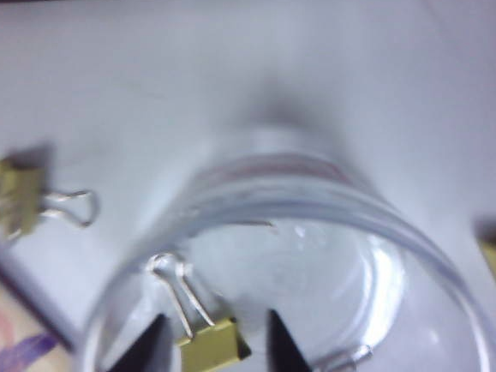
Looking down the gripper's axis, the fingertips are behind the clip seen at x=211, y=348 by 1.3 in.
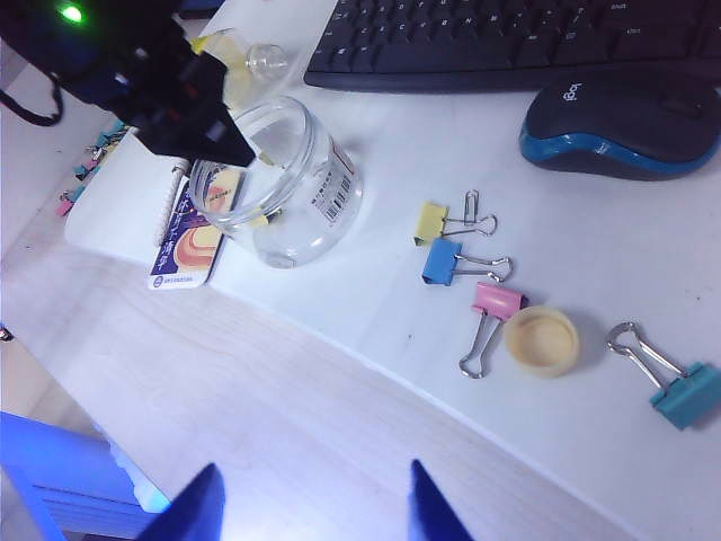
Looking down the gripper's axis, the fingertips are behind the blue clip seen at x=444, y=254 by 7.6 in.
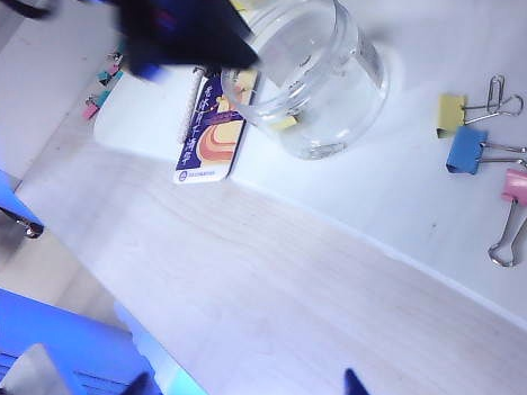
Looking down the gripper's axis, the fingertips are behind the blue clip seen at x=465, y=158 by 7.5 in.
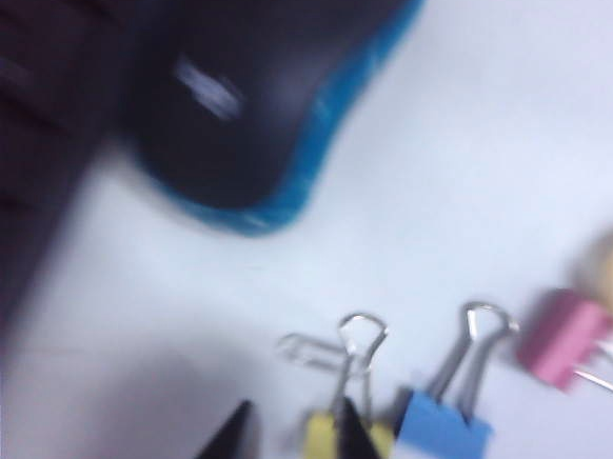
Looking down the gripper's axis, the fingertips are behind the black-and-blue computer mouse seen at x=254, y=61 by 1.7 in.
